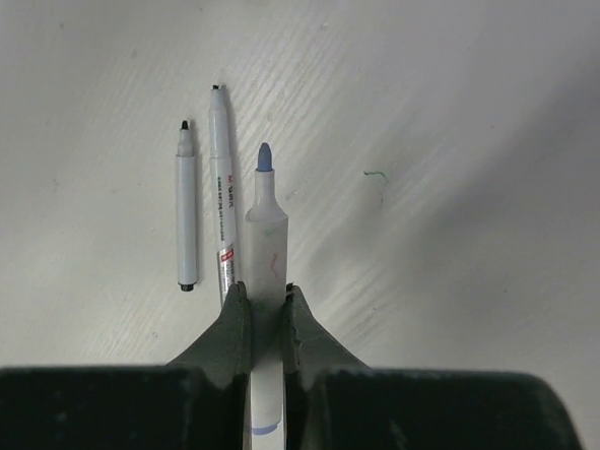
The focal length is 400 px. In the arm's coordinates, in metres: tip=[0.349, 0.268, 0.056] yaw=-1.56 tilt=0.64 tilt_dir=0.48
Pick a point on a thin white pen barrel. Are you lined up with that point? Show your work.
Thin white pen barrel: at (186, 165)
Where the gripper would land if it went straight down: (300, 252)
Offset right in the picture: about -0.055 m
Offset up in the picture: about 0.040 m
Picture right, in the arm's axes = (cos(yaw), sin(yaw)) = (cos(-1.56), sin(-1.56)) = (0.011, -1.000)
Picture up, in the arm's axes = (-sin(yaw), cos(yaw)) = (1.000, 0.011)
Move = offset right * picture right + offset up * picture up = -0.055 * (0.011, -1.000) + 0.040 * (1.000, 0.011) = (0.039, 0.055) m
Goal = tip + move = (0.349, 0.268) + (0.039, 0.055) = (0.388, 0.323) m
Distance to move = sqrt(0.039^2 + 0.055^2) = 0.067 m
Lined up (within 0.02 m)? 0.067 >= 0.02, so no
